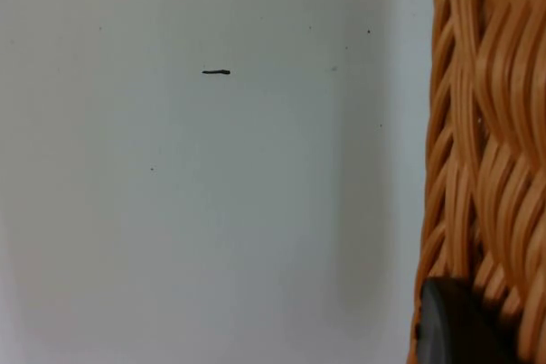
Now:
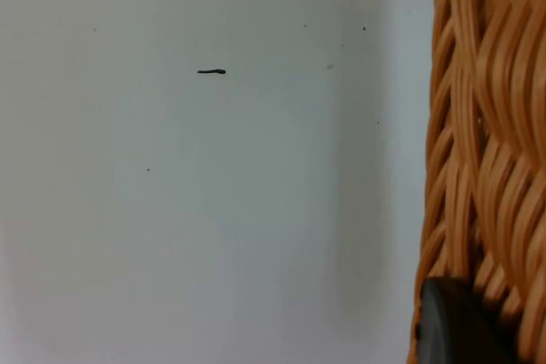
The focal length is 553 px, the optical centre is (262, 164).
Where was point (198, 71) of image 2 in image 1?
[202, 72]
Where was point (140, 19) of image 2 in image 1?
[145, 19]
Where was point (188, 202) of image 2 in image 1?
[190, 202]
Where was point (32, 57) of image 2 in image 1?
[37, 55]
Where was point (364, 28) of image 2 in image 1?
[369, 31]
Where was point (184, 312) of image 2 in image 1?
[185, 312]
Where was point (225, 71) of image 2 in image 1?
[230, 72]
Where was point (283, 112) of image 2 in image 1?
[286, 114]
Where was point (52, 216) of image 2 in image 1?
[55, 214]
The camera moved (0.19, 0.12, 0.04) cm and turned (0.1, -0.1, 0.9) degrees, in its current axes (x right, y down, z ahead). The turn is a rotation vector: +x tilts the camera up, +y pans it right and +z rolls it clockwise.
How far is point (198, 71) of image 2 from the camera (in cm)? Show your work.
Same point in image 1: (202, 72)
Lens distortion: small
With the camera's turn undone = (202, 72) rotated by (-0.1, 0.1, -0.9) degrees = (202, 74)
Parallax in x = 202 - 198 = 4 px, too small to triangulate
Depth by eye ≈ 26.8 cm
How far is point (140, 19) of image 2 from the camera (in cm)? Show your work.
Same point in image 1: (145, 19)
Lens distortion: small
With the camera's turn undone = (145, 19) rotated by (-0.1, 0.1, -0.9) degrees = (144, 22)
Parallax in x = 144 - 140 = 4 px, too small to triangulate
Depth by eye ≈ 25.2 cm
